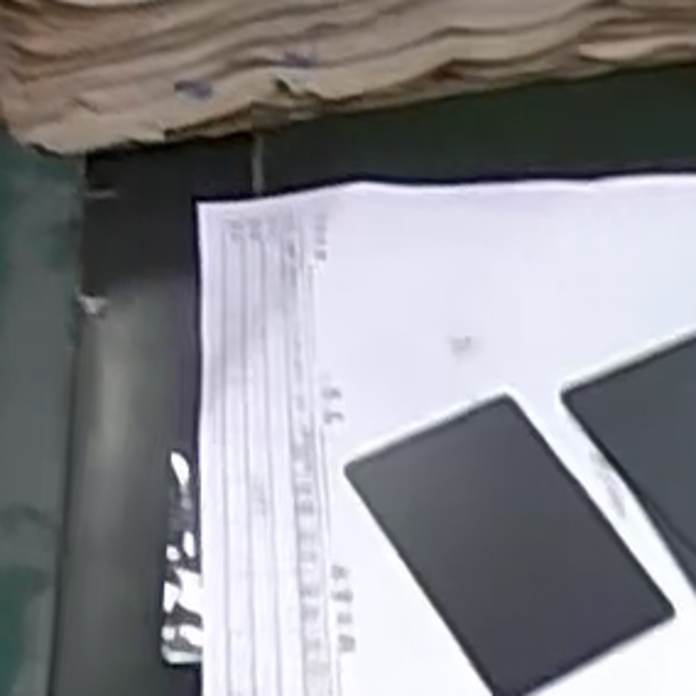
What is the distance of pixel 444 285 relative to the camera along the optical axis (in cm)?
49.1

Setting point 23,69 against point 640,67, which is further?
point 640,67

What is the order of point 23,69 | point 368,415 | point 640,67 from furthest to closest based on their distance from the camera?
point 640,67 → point 23,69 → point 368,415

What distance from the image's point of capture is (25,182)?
1.712 meters

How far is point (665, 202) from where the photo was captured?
522 millimetres

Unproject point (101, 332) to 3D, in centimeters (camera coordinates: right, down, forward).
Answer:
(-7.5, -0.5, 51.1)

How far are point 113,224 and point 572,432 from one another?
0.171 meters

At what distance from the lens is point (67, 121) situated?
1.715ft

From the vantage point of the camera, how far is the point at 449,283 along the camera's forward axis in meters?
0.493

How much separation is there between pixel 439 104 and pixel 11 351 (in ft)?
4.078

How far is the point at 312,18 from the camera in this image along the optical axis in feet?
1.697

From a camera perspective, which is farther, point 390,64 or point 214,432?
point 390,64

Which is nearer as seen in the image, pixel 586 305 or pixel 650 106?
pixel 586 305

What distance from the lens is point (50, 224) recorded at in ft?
5.553

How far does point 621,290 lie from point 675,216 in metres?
0.043

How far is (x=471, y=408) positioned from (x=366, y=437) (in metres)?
0.033

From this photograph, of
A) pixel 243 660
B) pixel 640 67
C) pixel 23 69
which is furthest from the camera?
pixel 640 67

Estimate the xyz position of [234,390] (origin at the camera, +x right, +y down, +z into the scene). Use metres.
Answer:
(-0.032, 0.012, 0.471)

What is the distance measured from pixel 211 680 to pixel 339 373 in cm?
9.8

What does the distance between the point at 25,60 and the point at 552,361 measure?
0.187m

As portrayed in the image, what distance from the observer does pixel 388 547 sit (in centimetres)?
43.3

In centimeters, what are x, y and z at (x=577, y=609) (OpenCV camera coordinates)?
(5.9, 6.7, 41.8)

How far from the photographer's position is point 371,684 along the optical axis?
0.409 m
